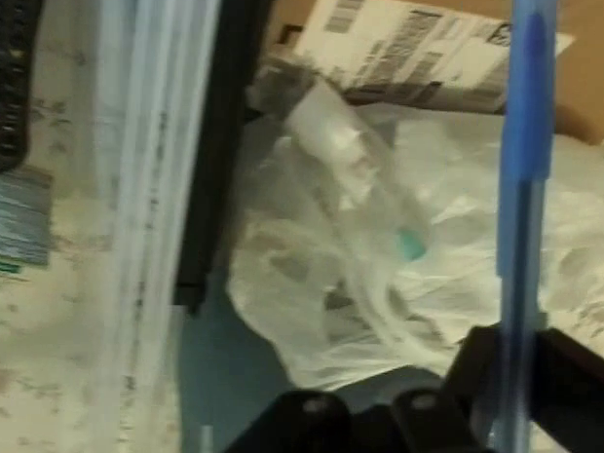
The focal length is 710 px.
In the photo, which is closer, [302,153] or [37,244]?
[302,153]

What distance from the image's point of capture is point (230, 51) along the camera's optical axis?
365mm

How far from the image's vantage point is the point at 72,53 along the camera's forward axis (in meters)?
0.553

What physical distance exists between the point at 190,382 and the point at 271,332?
104mm

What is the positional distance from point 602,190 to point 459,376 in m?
0.364

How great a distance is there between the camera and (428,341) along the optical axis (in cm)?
45.2

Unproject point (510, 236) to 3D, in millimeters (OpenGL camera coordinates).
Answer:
(46, -2, -154)

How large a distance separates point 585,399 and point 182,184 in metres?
0.313

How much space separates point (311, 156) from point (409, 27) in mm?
97

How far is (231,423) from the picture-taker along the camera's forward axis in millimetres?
521

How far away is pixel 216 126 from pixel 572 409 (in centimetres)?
30.1

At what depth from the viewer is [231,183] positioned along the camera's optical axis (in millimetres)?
456

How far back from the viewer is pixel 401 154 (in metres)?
0.434

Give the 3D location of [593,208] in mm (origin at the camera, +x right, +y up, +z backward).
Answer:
(191, 12, -451)

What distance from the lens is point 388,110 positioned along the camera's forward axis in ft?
1.458

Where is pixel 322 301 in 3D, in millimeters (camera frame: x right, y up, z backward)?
(14, -49, -460)

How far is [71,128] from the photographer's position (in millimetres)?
599

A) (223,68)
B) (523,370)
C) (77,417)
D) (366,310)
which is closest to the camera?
(523,370)

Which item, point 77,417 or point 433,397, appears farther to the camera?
point 77,417

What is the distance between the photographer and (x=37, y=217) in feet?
1.934

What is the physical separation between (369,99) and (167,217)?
0.490 ft

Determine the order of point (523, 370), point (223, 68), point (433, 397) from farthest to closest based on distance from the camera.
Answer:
point (223, 68) > point (523, 370) > point (433, 397)

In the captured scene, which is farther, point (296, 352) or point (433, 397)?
point (296, 352)
